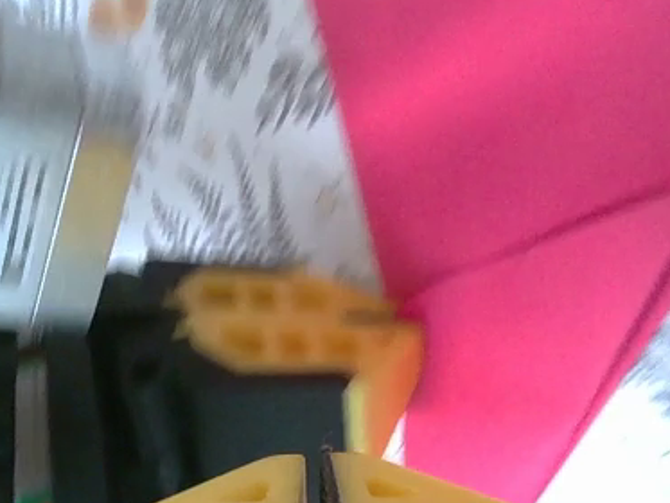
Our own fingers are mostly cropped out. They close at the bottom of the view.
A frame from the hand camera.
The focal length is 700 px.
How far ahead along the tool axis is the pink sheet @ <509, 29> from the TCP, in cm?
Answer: 8.9 centimetres
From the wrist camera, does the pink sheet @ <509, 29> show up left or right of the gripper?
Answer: right
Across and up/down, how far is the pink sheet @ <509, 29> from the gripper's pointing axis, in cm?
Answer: right by 4.4 centimetres, up by 4.4 centimetres
